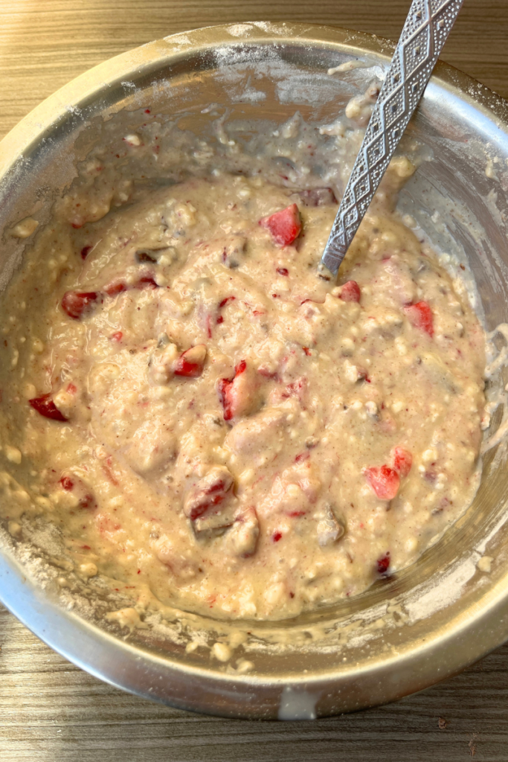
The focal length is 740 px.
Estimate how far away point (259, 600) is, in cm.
28.1
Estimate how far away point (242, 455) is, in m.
0.30
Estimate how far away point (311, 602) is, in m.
0.28
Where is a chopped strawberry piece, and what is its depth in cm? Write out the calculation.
Location: (230, 392)
Edges: (224, 420), (241, 360)
Apparent size = √((241 - 224)² + (420 - 360)²) = 62 px
Physical size ≈ 2.5 cm
Depth = focal length · physical size / apparent size = 740 · 2.5 / 62 = 29.8 cm
